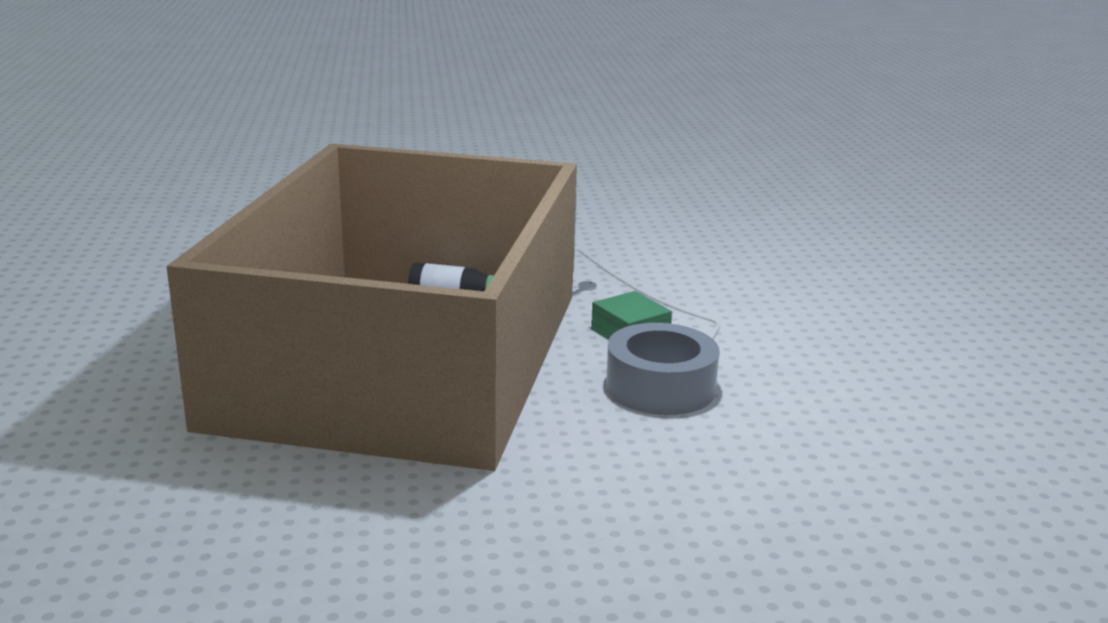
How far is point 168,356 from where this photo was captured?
122.0 centimetres

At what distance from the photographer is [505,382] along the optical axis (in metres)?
1.039

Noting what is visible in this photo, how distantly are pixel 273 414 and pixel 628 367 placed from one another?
1.125 feet

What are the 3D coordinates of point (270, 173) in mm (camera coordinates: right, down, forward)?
(-448, -218, 1802)

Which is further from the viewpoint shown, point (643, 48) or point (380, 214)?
point (643, 48)

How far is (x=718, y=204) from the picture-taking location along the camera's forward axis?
1.721 meters

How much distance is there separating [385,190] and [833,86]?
1.383 metres

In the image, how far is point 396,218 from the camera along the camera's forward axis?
1.377 m

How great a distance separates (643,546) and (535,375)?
29.8 centimetres

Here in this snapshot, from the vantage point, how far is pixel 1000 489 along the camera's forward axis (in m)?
1.026

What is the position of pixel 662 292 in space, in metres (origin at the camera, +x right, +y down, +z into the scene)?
(0.135, -0.024, 1.413)

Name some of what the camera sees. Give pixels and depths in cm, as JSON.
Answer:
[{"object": "box", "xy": [626, 312], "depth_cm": 126.8}]

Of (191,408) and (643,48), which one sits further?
(643,48)

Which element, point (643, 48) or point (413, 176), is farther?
point (643, 48)

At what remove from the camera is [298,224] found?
1259mm

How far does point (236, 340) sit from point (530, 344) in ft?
0.936

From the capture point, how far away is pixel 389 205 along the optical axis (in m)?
1.371

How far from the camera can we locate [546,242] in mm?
1174
